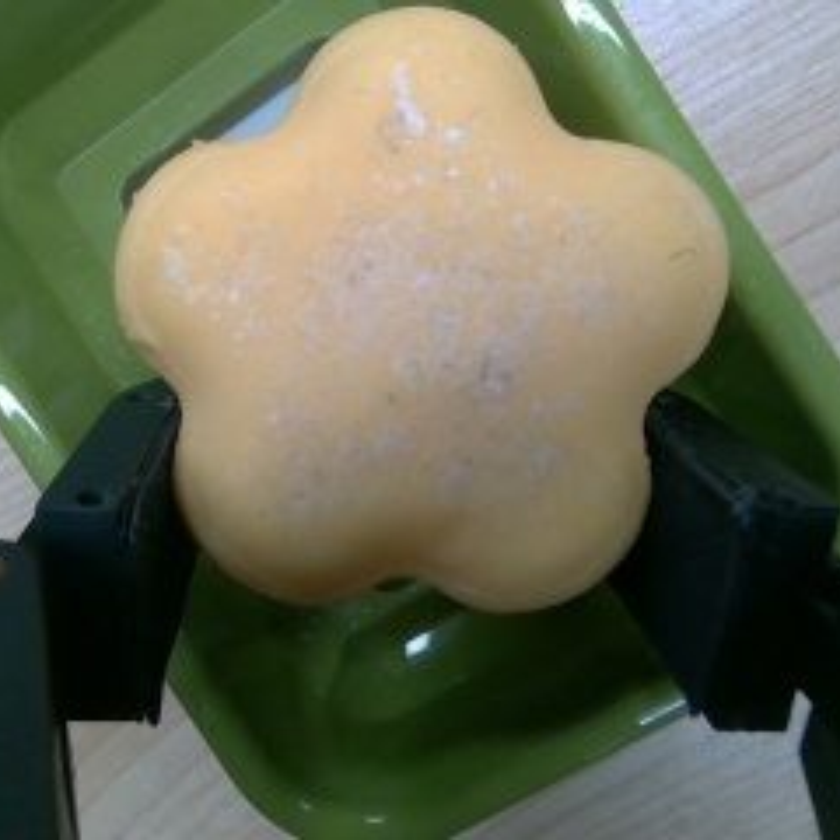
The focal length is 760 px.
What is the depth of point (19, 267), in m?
0.111
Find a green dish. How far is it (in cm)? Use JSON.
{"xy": [393, 708], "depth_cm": 12.3}
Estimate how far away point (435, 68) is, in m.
0.074
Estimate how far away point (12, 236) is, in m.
0.113
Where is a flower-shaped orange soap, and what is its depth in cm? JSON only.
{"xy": [425, 271], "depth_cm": 7.1}
